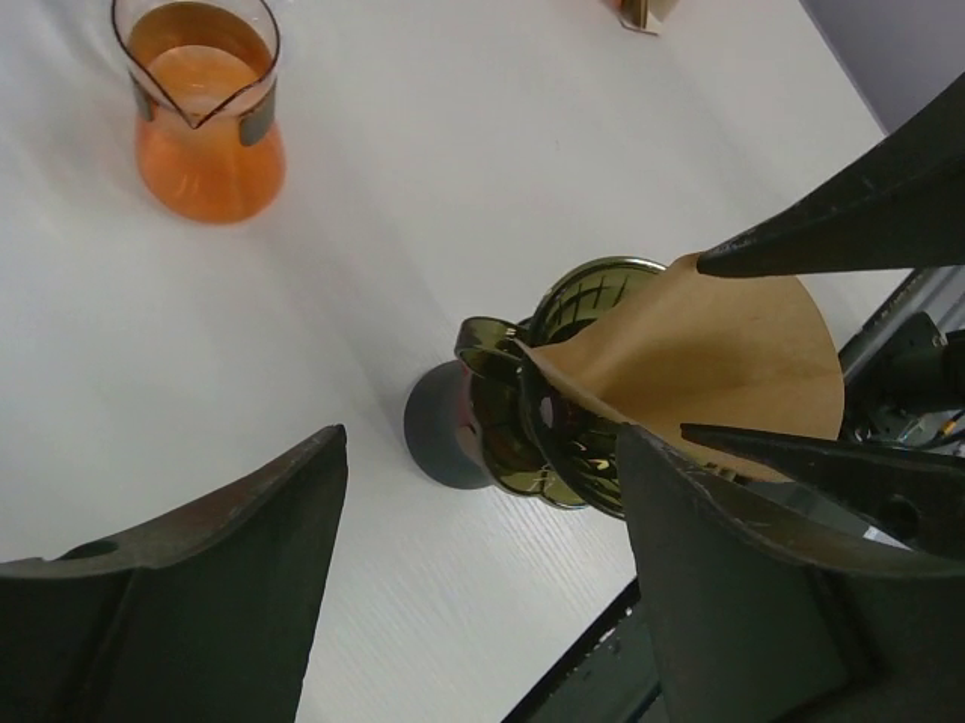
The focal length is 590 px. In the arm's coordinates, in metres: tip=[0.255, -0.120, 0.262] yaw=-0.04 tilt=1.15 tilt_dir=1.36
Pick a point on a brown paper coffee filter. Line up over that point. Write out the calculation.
Brown paper coffee filter: at (704, 350)
Spot straight below the gripper: (347, 480)
Error right in the picture ≈ 0.107 m
Error up in the picture ≈ 0.041 m
Picture right, in the arm's axes = (cos(yaw), sin(yaw)) = (cos(-0.04), sin(-0.04)) = (0.999, -0.040)
Picture up, in the arm's axes = (-sin(yaw), cos(yaw)) = (0.040, 0.999)
Move = error right × picture right + error up × picture up = 0.107 × (0.999, -0.040) + 0.041 × (0.040, 0.999) = (0.109, 0.037) m
Target = tip + move = (0.255, -0.120) + (0.109, 0.037) = (0.364, -0.083) m
Length of the move = √(0.109² + 0.037²) = 0.115 m
Lined up already (within 0.02 m)? 0.115 ≥ 0.02, so no
